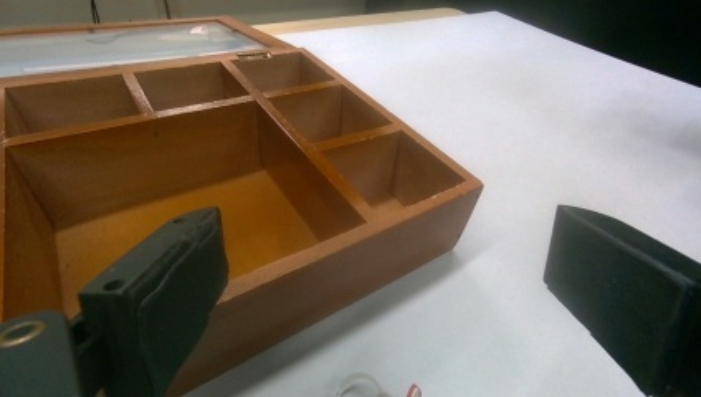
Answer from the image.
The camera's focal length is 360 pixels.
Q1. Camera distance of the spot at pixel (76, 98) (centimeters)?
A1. Roughly 22 centimeters

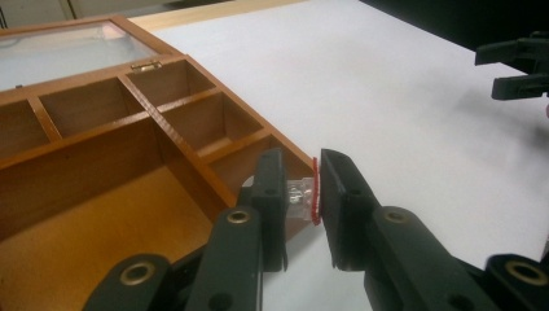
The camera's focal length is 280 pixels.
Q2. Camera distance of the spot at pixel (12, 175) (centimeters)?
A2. Roughly 17 centimeters

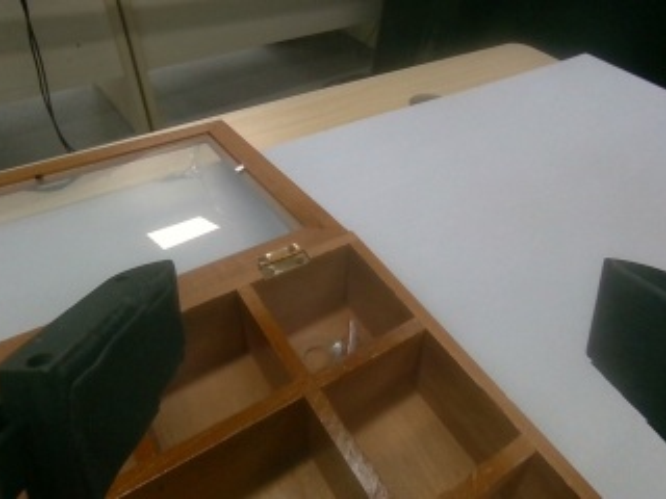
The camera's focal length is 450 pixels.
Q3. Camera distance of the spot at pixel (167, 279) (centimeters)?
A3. Roughly 9 centimeters

